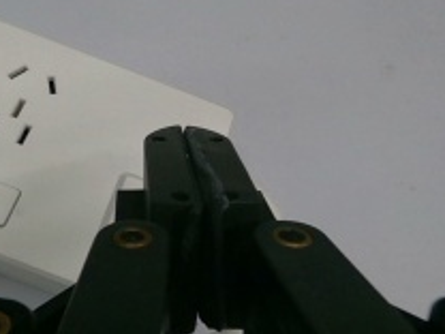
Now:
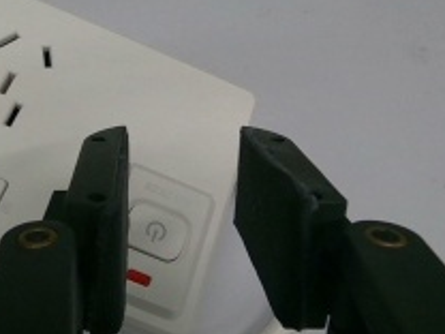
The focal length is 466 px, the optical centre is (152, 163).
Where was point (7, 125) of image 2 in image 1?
[19, 143]
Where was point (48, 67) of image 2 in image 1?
[53, 94]
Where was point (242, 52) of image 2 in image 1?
[224, 76]
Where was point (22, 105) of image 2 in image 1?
[32, 127]
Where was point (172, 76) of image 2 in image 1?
[159, 98]
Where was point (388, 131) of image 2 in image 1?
[358, 141]
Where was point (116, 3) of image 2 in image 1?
[112, 37]
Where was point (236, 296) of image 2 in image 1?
hidden
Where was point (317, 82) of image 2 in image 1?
[292, 100]
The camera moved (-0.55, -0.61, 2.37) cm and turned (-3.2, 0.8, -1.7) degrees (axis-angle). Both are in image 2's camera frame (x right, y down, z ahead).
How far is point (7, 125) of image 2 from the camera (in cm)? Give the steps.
Match in image 1: (19, 143)
Lens distortion: small
Corrected for the turn = (19, 143) rotated by (3.2, -0.8, 1.7) degrees = (12, 113)
Disparity in y = 113 - 125 = -12 px
Pixels from centre = 113 - 163 = -50 px
Depth = (focal length · move down - pixels from centre · move ahead) / disparity = (466 · (-0.61) - (-50) · 2.37) / (-12) = (-284.26 - (-118.5)) / (-12) = -165.76 / (-12) = 13.8 cm
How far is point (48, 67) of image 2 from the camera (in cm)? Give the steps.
Match in image 1: (53, 94)
Lens distortion: small
Corrected for the turn = (53, 94) rotated by (3.2, -0.8, 1.7) degrees = (48, 64)
Disparity in y = 64 - 67 = -3 px, too small to triangulate
Estimated depth ≈ 14.9 cm
